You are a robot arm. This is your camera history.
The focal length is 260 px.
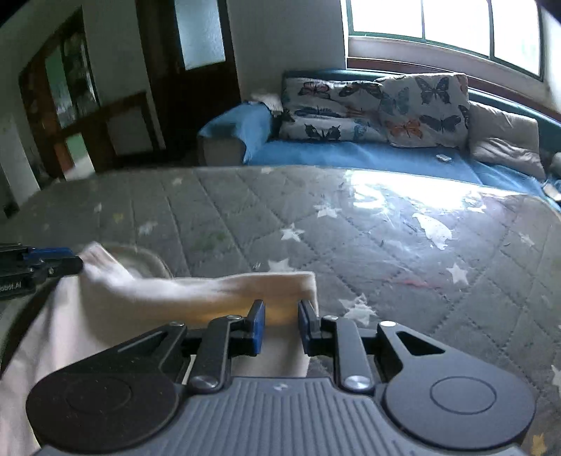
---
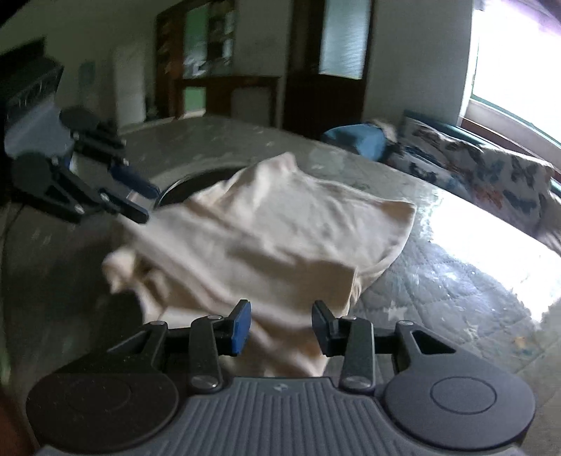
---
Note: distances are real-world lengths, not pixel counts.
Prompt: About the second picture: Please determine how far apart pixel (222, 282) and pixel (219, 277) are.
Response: 7 millimetres

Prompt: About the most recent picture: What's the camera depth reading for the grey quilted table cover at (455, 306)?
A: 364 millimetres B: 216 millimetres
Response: B

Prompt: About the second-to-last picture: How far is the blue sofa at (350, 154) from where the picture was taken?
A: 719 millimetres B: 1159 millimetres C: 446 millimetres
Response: B

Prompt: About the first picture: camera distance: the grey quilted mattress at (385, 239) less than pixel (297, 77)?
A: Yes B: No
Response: A

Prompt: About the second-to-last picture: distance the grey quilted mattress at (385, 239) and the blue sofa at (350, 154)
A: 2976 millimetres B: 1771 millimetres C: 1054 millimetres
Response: C

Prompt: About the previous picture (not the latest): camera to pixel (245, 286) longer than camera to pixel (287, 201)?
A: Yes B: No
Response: B

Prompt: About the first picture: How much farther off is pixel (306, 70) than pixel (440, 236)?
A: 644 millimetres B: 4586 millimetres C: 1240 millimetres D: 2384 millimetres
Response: C

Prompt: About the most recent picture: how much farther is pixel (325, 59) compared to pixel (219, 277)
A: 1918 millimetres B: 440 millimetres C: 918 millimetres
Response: A

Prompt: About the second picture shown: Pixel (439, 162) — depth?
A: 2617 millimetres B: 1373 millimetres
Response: B

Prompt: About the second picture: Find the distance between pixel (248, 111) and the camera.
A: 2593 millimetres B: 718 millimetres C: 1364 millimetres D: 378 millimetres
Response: A

